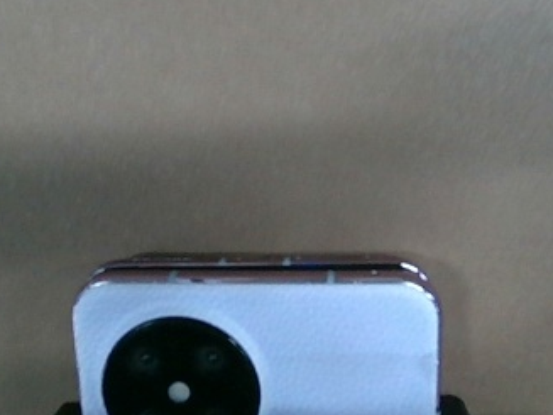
the depth at the phone at column 261, row 409?
The phone at column 261, row 409 sits about 136 mm away.
Depth estimate for the point at column 415, row 388, please.
Approximately 133 mm.
Tell me the distance between the camera and the point at column 459, row 95.
138 mm, roughly.
What's the distance from my viewpoint to the point at column 423, row 97?
Its depth is about 139 mm.
Estimate the distance from the camera to the point at column 24, row 110.
Close to 151 mm.
what depth is the point at column 486, row 166 at
I'd estimate 140 mm.
Compute the depth of the point at column 237, row 149 in camera coordinates.
That's 147 mm.
